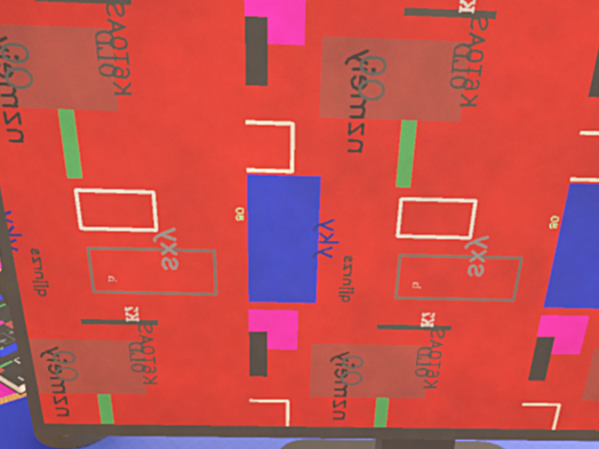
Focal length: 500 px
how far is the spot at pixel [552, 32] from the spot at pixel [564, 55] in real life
1.4 cm.

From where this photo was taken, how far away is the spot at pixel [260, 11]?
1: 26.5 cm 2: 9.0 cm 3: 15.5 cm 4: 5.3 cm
1: 26.5 cm

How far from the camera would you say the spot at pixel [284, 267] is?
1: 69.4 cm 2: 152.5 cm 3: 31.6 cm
3: 31.6 cm

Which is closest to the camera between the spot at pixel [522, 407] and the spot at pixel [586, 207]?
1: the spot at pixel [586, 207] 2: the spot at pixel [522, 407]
1: the spot at pixel [586, 207]

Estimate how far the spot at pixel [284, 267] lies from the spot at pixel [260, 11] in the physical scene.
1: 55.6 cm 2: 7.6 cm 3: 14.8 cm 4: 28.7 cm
3: 14.8 cm

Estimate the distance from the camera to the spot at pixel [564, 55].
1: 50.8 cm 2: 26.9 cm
2: 26.9 cm

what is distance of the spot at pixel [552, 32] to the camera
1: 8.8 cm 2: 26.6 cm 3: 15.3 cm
2: 26.6 cm

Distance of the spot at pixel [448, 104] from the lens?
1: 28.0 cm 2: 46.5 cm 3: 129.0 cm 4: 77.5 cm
1: 28.0 cm

